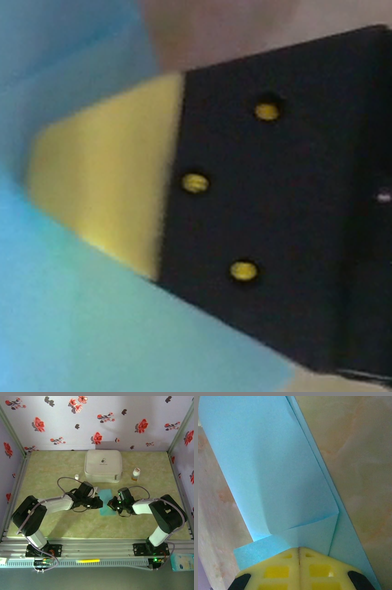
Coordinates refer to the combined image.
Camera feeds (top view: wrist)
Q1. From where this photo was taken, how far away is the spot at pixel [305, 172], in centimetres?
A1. about 12.1 cm

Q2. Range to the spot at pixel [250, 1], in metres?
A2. about 0.196 m

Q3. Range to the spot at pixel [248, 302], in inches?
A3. about 4.7 in

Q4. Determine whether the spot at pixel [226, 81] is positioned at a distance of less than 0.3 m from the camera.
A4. yes

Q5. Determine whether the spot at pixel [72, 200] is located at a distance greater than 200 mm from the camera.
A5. no

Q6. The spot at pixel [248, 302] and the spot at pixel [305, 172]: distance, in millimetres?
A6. about 24 mm

